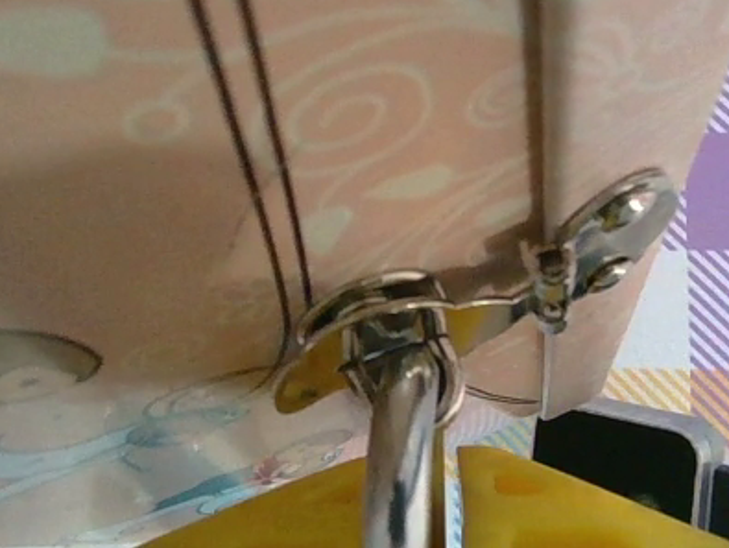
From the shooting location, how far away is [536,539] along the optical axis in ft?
0.228

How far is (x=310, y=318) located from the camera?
74 mm

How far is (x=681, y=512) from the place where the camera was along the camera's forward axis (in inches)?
6.61

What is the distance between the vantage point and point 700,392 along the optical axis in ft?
1.726

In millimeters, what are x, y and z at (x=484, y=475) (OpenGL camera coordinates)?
(13, -22, -82)

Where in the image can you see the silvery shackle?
(399, 462)

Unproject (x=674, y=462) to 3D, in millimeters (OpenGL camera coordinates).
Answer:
(73, -44, -170)

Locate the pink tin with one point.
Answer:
(139, 83)

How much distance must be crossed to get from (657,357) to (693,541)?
0.504m

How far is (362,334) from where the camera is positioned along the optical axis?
70mm

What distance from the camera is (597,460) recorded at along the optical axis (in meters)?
0.181

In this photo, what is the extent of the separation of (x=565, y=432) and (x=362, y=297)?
0.133 m

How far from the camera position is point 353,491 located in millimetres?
79

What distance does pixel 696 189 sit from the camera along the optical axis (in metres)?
0.521
